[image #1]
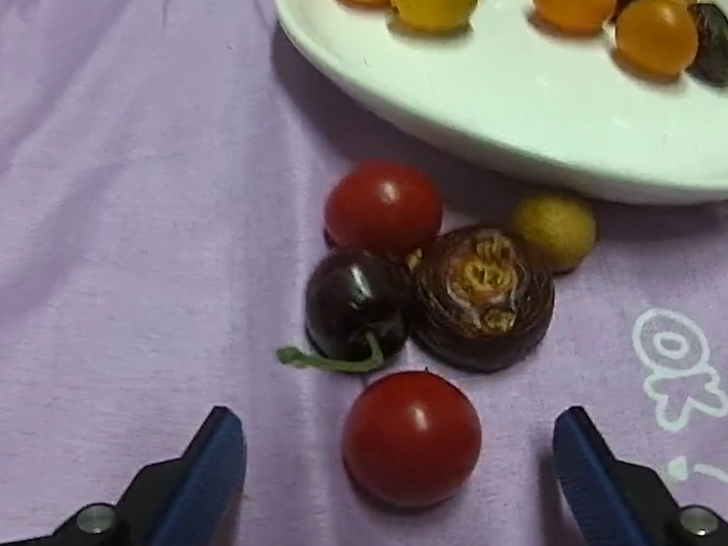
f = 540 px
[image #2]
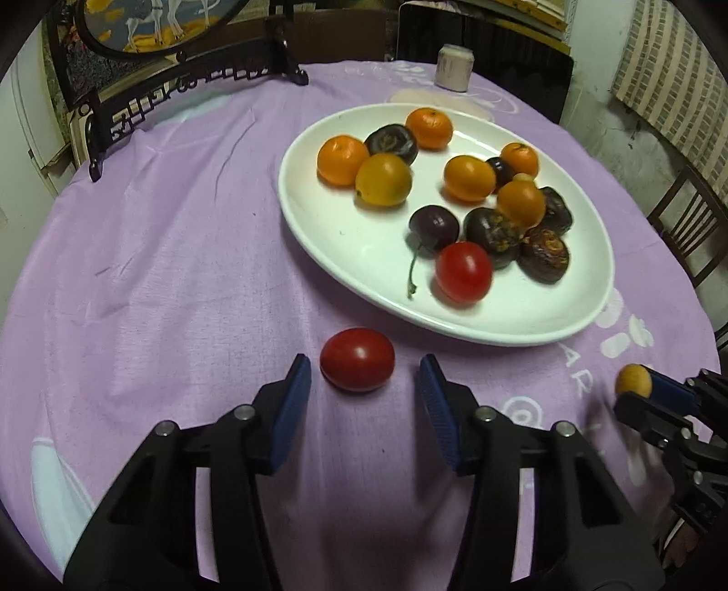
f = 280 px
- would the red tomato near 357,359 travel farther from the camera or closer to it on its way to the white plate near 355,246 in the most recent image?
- farther
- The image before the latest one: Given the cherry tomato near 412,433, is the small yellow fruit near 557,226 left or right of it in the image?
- right
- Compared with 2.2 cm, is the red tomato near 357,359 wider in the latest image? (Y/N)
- Y
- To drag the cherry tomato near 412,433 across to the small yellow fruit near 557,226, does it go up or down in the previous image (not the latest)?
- up
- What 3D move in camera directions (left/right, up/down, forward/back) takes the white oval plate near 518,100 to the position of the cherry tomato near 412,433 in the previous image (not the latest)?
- left 4.4 cm; down 9.9 cm; back 9.0 cm
